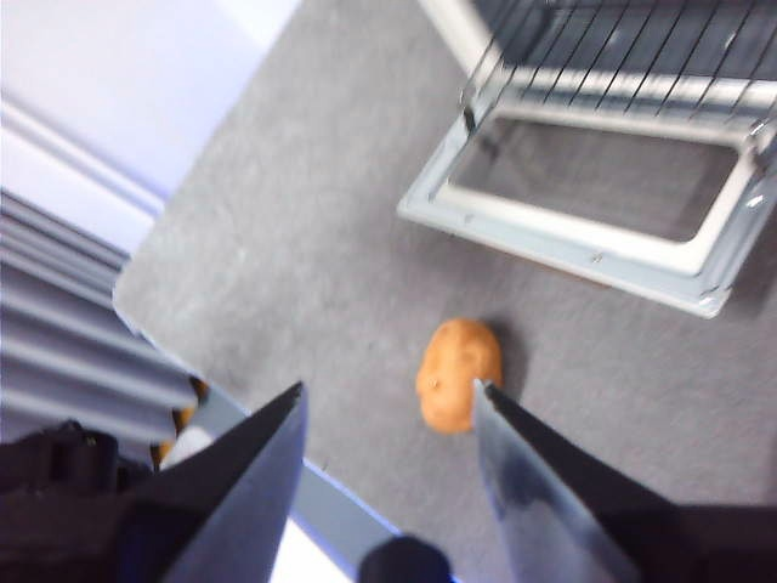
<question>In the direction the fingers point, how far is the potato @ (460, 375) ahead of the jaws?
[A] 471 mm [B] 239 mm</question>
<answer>[B]</answer>
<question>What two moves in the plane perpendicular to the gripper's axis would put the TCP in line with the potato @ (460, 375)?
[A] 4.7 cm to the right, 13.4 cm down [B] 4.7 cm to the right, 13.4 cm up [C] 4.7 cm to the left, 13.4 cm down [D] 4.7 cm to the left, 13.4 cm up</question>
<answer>[A]</answer>
